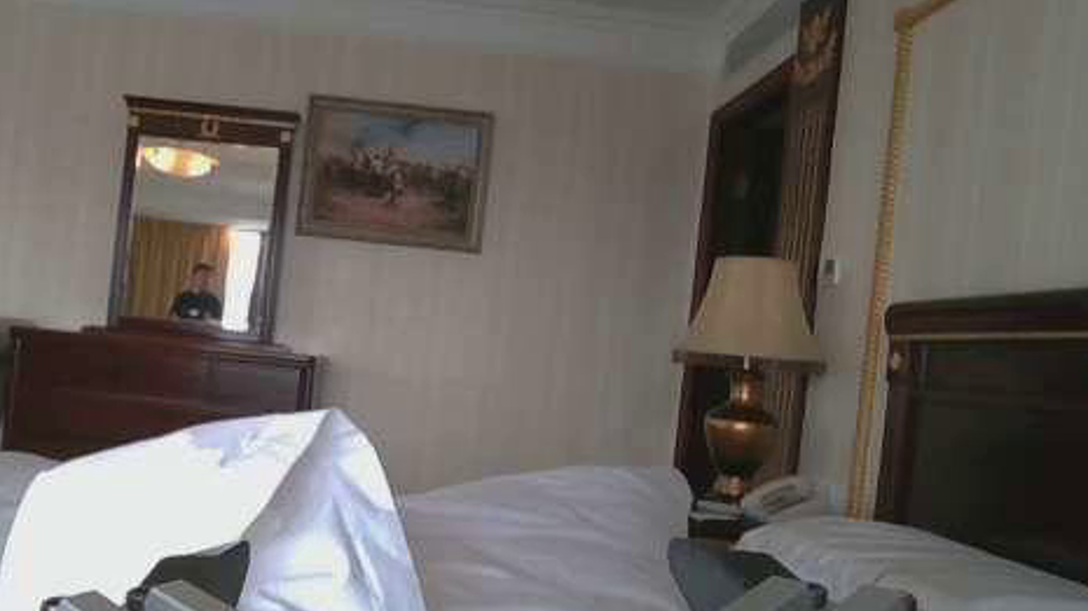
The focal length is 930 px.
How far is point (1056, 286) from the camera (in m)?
1.755
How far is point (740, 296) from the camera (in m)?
2.611
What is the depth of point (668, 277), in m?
3.928
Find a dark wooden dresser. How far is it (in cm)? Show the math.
Pixel: (97, 387)
Endpoints: (10, 393), (312, 393)
Size in pixels = 312 − 10 = 302 px
Physical size ≈ 112.5 cm
Depth = focal length × physical size ÷ size in pixels = 930 × 112.5 ÷ 302 = 346.4 cm
